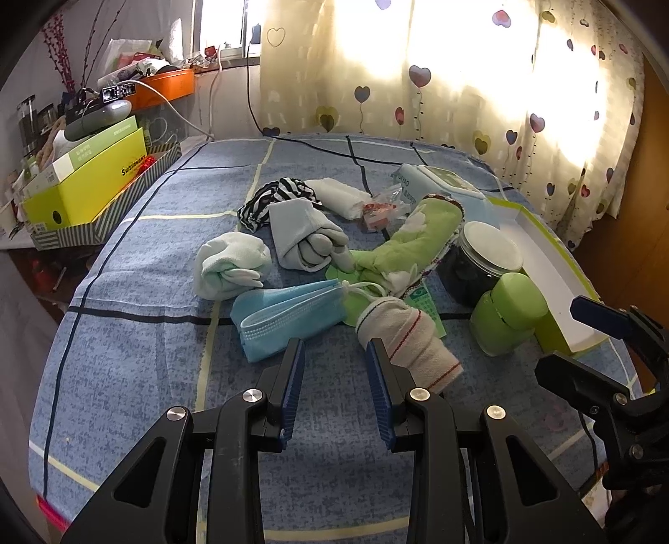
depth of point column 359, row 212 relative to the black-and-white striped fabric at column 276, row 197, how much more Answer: Approximately 0.047 m.
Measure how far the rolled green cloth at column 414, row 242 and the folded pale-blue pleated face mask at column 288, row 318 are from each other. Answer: approx 0.118 m
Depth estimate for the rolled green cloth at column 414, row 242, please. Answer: Depth: 0.205 m.
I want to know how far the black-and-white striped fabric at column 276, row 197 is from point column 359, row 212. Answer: Best guess: 0.098 m.
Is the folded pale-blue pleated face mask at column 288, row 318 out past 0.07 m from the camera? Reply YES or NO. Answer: YES.
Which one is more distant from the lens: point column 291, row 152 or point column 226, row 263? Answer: Probably point column 291, row 152.
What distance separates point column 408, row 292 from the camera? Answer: That's 0.207 m.
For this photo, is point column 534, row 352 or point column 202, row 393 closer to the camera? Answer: Point column 202, row 393 sits closer.
